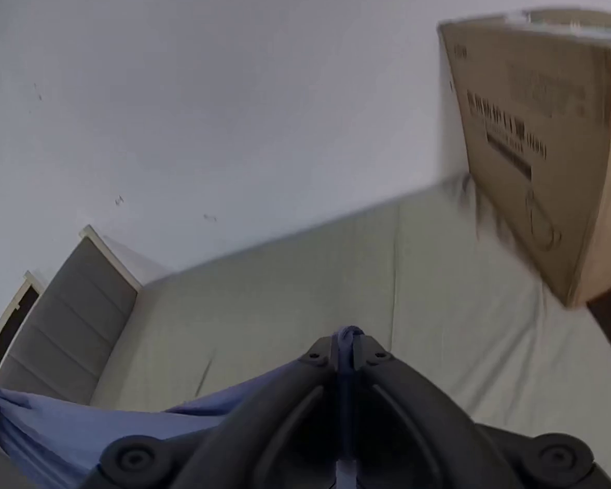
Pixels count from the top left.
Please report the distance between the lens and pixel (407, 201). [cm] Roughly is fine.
Roughly 92 cm
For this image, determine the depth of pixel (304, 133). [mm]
Roughly 853 mm
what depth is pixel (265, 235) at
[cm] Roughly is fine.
Roughly 110 cm
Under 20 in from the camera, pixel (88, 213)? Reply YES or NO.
NO
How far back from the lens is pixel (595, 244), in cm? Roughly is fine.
Roughly 33 cm
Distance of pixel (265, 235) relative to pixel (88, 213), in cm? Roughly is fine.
Roughly 82 cm
